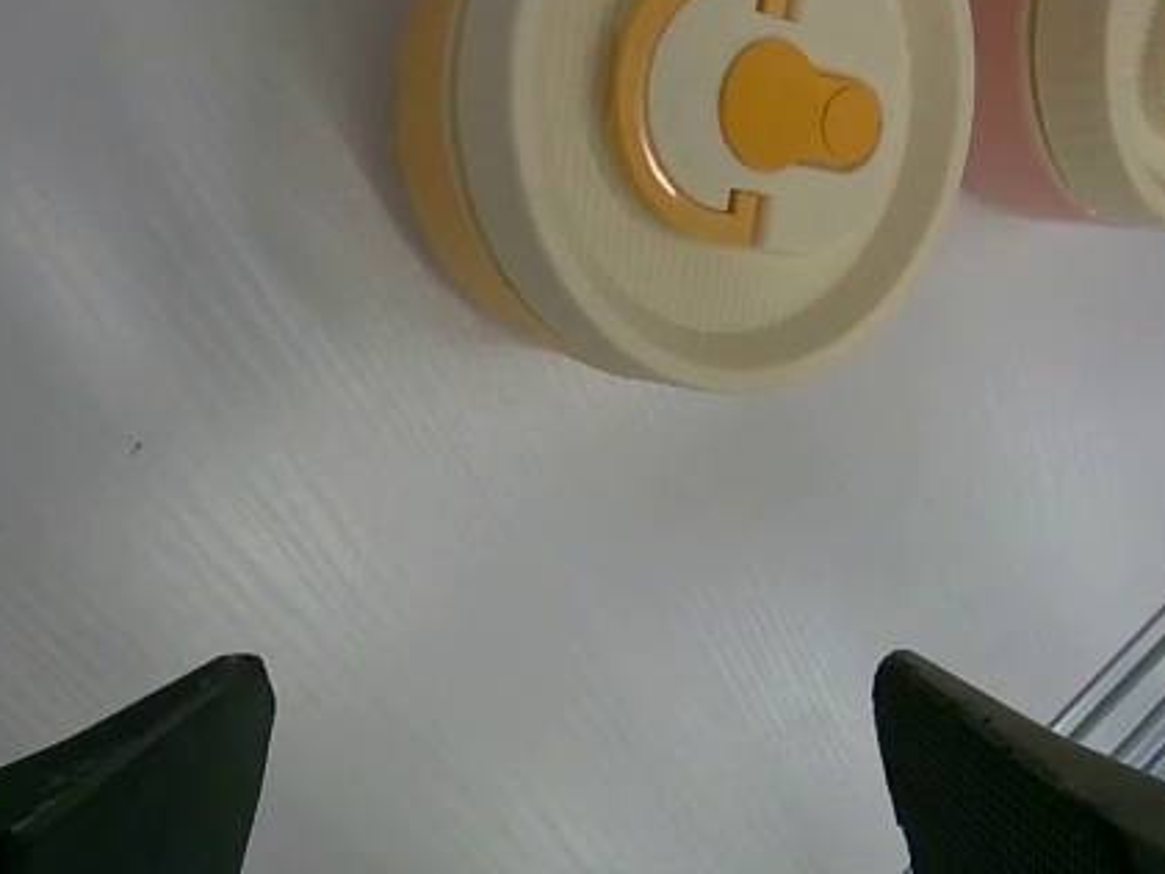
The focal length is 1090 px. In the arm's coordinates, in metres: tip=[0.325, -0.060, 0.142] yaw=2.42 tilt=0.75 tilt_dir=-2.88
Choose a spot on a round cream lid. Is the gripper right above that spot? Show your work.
Round cream lid: pixel (718, 70)
Spot straight below the gripper: (327, 501)
Gap right in the image ≈ 0.065 m
Gap up in the image ≈ 0.092 m
Image right, in the arm's axes = (cos(yaw), sin(yaw)) = (cos(2.42), sin(2.42)) = (-0.751, 0.661)
Image up, in the arm's axes = (-sin(yaw), cos(yaw)) = (-0.661, -0.751)
Move = gap right · image right + gap up · image up = 0.065 · (-0.751, 0.661) + 0.092 · (-0.661, -0.751) = (-0.110, -0.026) m
Goal = tip + move = (0.325, -0.060) + (-0.110, -0.026) = (0.215, -0.086) m
Distance to move = √((-0.110)² + (-0.026)²) = 0.113 m
Lined up (within 0.02 m)? 0.113 ≥ 0.02, so no
